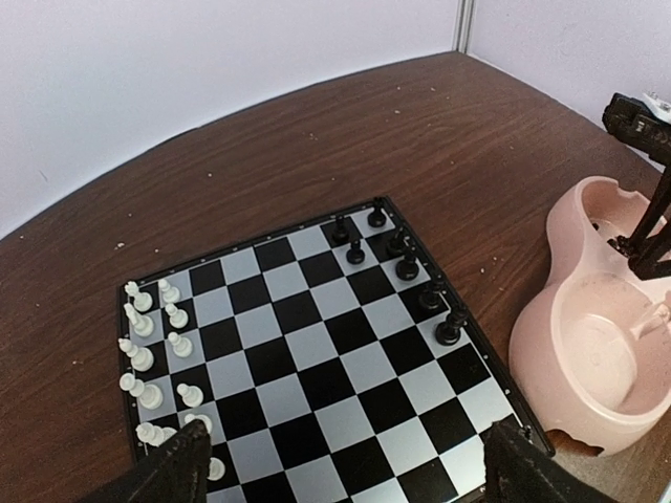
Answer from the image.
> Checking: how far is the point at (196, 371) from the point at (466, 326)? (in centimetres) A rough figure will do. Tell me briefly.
About 21 cm.
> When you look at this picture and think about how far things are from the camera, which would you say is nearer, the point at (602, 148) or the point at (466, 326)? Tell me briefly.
Going with the point at (466, 326).
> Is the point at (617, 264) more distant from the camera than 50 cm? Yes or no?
No
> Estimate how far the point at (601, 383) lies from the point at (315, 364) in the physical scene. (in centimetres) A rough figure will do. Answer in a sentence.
I'd say 24 cm.
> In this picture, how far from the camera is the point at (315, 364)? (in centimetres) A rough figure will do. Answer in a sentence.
I'd say 25 cm.
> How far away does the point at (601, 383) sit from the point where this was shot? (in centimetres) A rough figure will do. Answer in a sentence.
I'd say 23 cm.
